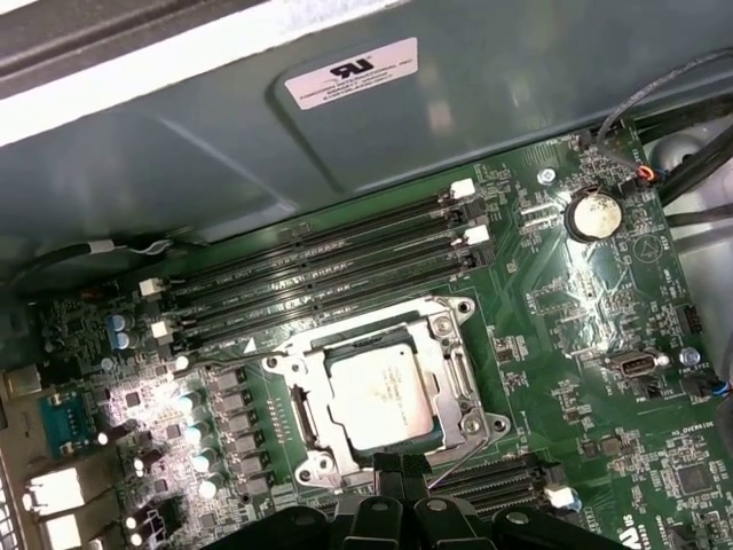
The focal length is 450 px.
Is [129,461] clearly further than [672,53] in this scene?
Yes

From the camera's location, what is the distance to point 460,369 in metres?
0.201

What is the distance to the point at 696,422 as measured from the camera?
197 mm

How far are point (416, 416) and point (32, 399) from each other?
0.181m

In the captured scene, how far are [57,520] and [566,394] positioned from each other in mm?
233

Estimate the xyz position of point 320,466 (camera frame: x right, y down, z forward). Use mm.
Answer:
(-21, 85, 208)

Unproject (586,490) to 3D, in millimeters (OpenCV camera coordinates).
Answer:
(99, 94, 201)

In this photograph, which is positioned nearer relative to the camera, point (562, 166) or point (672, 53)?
point (672, 53)

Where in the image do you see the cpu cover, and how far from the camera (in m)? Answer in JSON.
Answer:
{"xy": [460, 354], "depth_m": 0.202}

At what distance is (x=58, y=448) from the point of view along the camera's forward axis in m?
0.217

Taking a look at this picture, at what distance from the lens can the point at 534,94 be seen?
0.494 ft

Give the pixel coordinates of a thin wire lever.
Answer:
(456, 465)

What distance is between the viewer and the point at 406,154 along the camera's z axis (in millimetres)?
176

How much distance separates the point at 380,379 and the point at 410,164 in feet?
0.311

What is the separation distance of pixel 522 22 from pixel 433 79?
0.025m

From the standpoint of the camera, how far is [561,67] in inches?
5.26

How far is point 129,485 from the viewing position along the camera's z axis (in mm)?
224

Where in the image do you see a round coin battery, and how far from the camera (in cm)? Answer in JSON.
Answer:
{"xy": [594, 214], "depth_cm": 19.7}

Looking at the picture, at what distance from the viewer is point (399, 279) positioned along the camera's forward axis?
0.687ft

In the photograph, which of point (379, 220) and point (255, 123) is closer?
point (255, 123)
